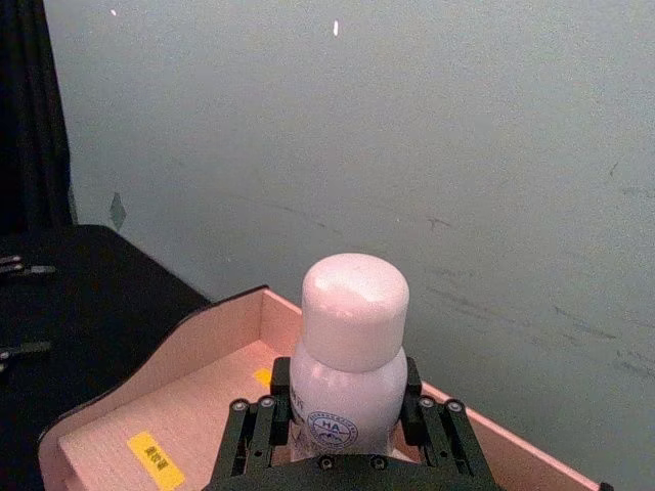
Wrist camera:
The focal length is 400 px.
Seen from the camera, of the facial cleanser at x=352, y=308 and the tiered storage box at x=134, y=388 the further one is the tiered storage box.
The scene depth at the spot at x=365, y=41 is 13.3 in.
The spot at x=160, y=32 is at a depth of 21.0 in.
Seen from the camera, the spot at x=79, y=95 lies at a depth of 29.5 in.
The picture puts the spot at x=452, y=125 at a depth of 12.0 in.
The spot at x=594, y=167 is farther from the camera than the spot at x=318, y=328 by 5.2 in.
